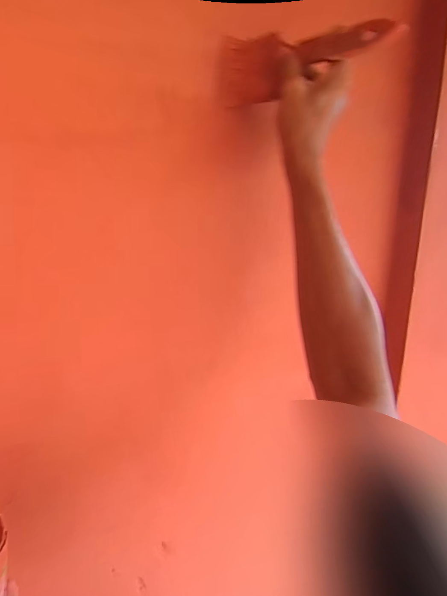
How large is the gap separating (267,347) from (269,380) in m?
0.041

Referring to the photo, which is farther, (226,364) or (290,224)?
(226,364)

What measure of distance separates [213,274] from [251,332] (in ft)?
0.308

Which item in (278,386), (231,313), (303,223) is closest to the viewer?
(303,223)

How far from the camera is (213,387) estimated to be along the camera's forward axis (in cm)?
43.8

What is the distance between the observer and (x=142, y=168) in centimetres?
40.1

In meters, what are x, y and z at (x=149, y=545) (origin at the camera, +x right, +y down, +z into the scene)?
(-0.113, 0.377, 0.462)

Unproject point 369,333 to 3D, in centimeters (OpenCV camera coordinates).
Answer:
(13.9, 3.4, 28.8)

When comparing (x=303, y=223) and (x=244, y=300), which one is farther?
(x=244, y=300)

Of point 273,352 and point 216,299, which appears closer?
point 273,352

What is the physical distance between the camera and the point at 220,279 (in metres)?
0.408

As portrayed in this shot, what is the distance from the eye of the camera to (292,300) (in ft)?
1.125

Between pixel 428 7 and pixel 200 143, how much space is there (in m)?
0.442

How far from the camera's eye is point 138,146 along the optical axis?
0.392 metres

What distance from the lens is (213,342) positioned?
42.5cm

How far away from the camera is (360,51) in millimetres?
279

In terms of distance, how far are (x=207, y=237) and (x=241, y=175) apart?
3.52 inches

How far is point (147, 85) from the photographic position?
362 millimetres

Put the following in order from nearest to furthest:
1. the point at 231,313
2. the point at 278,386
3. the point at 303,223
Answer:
1. the point at 303,223
2. the point at 278,386
3. the point at 231,313

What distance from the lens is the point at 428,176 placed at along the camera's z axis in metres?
0.477

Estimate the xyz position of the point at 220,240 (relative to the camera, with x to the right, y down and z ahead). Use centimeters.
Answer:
(-0.4, -7.5, 40.1)

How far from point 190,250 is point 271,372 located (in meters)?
0.193

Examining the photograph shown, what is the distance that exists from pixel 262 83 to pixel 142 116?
0.490ft
